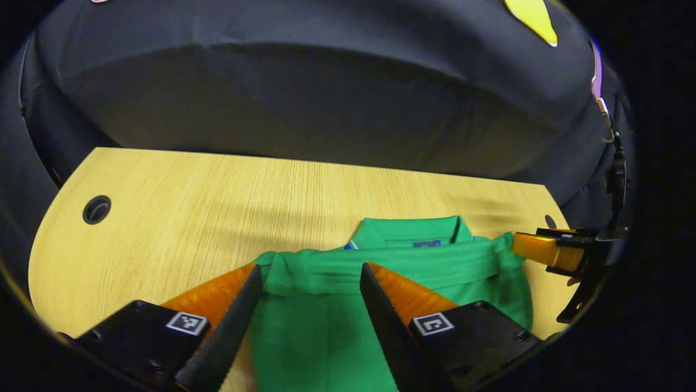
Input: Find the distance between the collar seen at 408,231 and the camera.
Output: 9.7 in
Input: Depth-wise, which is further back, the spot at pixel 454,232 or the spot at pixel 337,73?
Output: the spot at pixel 454,232
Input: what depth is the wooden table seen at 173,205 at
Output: 7.8 in
